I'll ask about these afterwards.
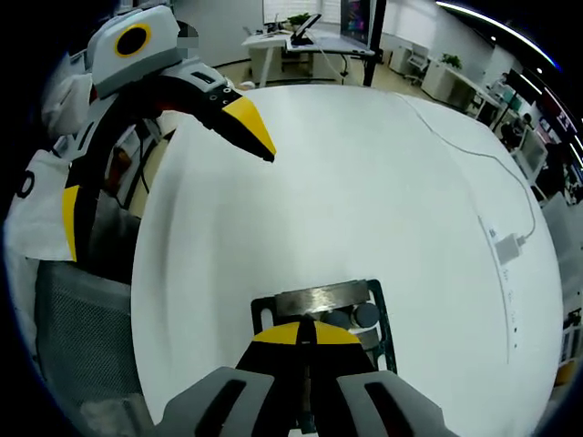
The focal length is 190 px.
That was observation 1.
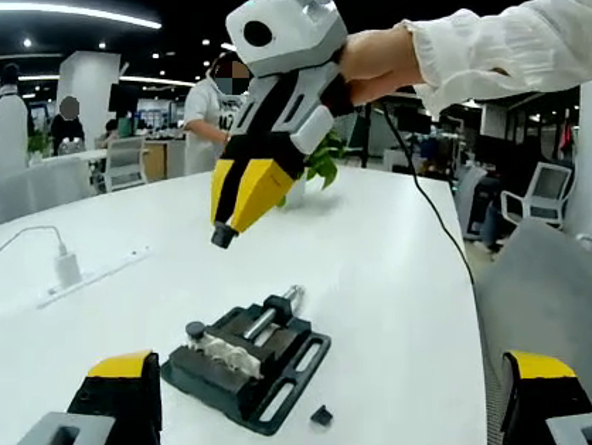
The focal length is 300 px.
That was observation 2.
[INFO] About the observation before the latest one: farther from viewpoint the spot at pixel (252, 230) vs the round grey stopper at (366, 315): The spot at pixel (252, 230).
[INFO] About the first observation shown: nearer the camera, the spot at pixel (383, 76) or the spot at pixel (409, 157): The spot at pixel (409, 157).
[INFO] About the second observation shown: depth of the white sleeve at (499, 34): 181 millimetres.
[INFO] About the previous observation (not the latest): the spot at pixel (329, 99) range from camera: 364 millimetres.
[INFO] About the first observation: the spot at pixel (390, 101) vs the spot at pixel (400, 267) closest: The spot at pixel (400, 267).
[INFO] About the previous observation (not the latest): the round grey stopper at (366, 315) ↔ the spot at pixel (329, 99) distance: 436 millimetres.
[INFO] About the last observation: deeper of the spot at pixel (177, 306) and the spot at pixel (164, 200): The spot at pixel (164, 200).
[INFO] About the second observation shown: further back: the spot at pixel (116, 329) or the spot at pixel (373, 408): The spot at pixel (116, 329).
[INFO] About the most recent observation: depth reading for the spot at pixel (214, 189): 209 millimetres.
